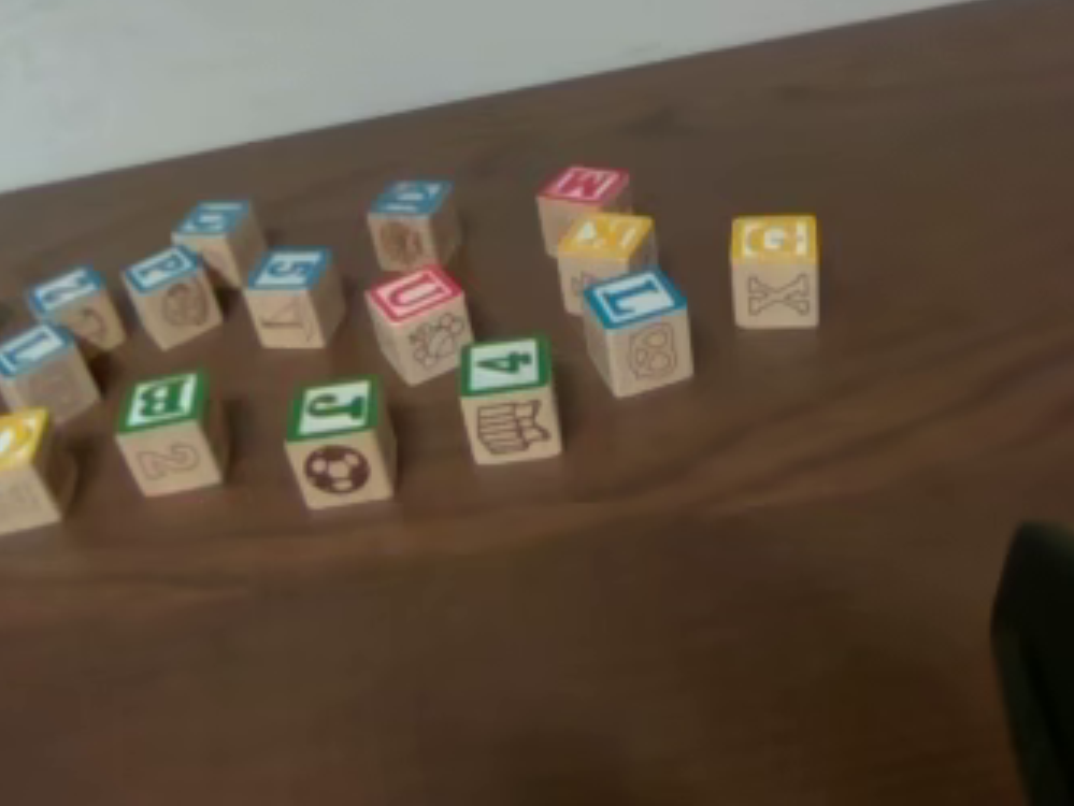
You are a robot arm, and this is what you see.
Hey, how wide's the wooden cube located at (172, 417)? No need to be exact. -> 35 millimetres
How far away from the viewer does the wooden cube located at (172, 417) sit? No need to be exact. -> 360 millimetres
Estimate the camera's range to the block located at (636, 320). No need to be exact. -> 357 millimetres
